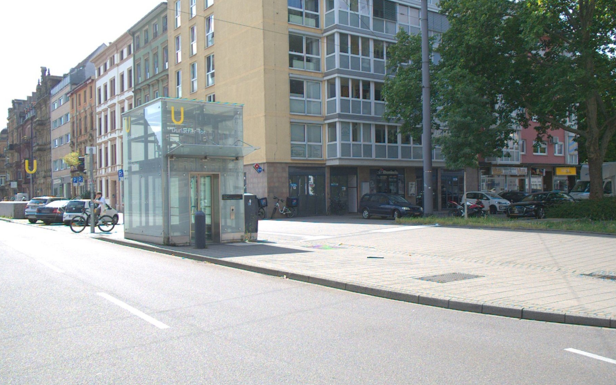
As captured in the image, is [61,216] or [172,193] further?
[61,216]

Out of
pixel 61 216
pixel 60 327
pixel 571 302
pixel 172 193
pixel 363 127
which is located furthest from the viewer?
pixel 363 127

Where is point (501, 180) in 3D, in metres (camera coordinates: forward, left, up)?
(47.49, -16.74, 0.99)

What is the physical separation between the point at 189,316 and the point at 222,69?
32.2 metres

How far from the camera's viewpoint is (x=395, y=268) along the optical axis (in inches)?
450

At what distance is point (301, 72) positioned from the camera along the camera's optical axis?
35.0m

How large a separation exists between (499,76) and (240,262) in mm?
22289

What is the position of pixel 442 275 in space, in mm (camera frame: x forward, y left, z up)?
(10374, -2533, -1493)

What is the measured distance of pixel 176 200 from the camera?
16.7 meters

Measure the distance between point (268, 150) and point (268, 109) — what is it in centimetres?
236

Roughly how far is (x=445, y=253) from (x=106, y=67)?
5710 centimetres

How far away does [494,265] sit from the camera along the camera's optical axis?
481 inches

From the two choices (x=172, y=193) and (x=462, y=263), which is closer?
(x=462, y=263)

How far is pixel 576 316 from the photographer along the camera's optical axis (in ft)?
22.8

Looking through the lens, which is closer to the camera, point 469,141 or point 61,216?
point 469,141

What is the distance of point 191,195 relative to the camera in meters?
16.9

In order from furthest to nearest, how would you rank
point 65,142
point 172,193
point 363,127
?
point 65,142
point 363,127
point 172,193

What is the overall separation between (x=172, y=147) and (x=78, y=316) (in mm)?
9532

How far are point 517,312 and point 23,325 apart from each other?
20.9 feet

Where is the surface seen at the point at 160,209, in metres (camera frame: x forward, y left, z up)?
(16.60, 4.44, -0.49)

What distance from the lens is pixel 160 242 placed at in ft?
54.4

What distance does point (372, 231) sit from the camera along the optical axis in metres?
20.4

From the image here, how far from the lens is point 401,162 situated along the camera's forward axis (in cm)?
3821
